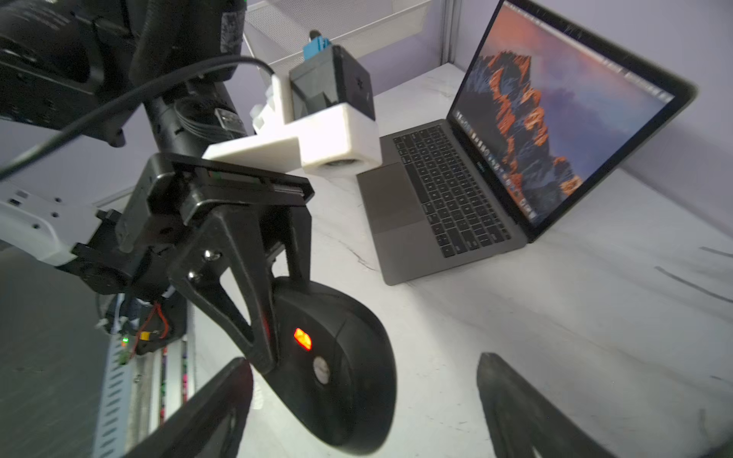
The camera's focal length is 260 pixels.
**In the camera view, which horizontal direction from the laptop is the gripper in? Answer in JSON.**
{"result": "left"}

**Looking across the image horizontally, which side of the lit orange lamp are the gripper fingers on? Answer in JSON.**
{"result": "right"}

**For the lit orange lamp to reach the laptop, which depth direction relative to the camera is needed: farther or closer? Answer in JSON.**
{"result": "farther"}

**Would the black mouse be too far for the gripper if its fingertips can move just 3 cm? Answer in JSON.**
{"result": false}

